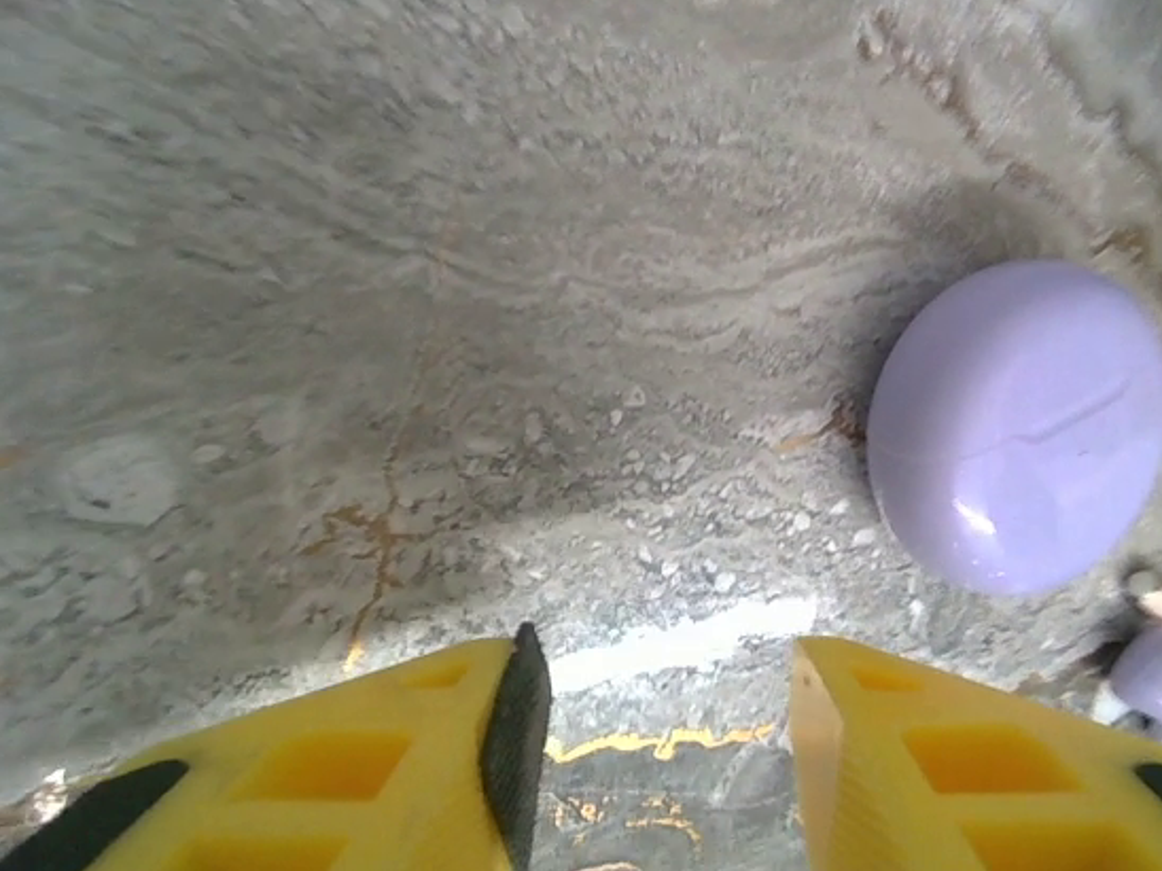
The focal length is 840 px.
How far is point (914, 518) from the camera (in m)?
0.113
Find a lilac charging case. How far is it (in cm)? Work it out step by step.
Pixel: (1020, 420)
Edge pixels: (955, 583), (1082, 267)
Size in pixels = sqrt((1082 - 955)^2 + (583 - 267)^2) = 341 px
Real size ≈ 4.7 cm
Depth = focal length * real size / size in pixels = 840 * 4.7 / 341 = 11.6 cm
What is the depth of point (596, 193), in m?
0.101
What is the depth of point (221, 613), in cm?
9.4
